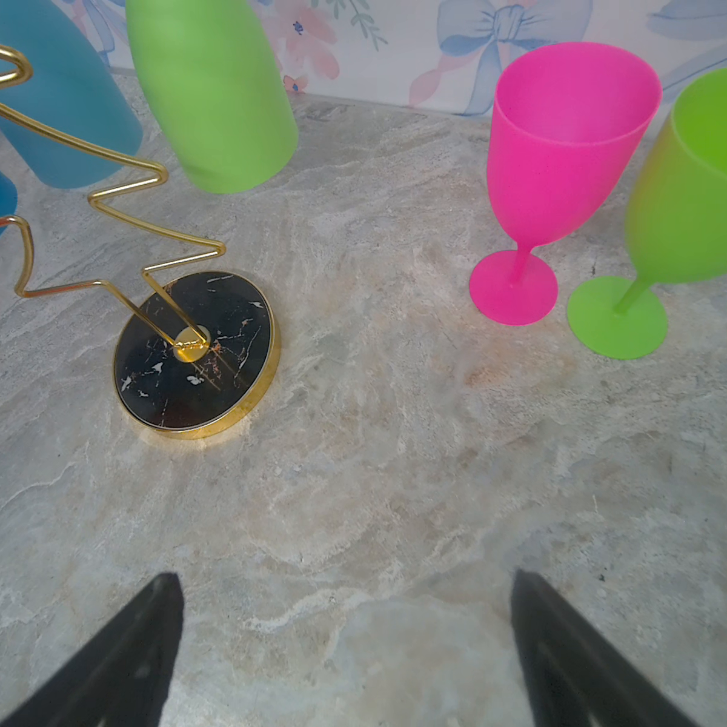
Prompt: The pink cup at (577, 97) within 200 millimetres of the fingers' ends? Write 1 for yes and 0 for no.
Response: 0

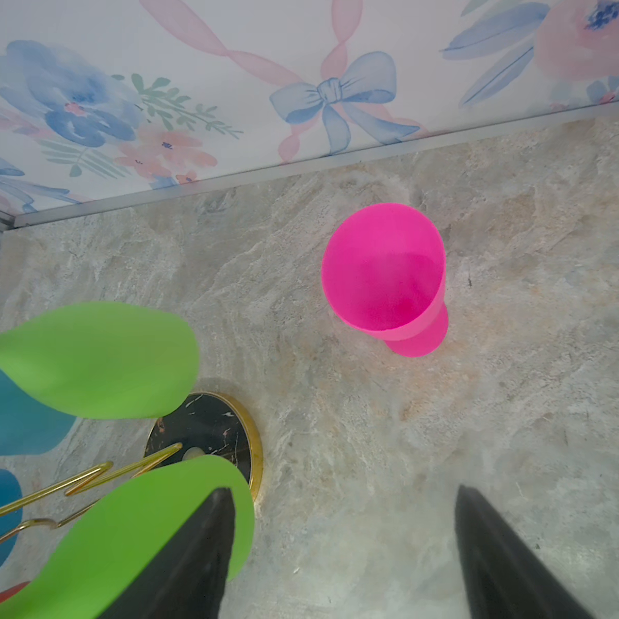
Prompt: The pink cup within 400 millimetres of the fingers' ends? Write 1 for yes and 0 for no.
Response: 1

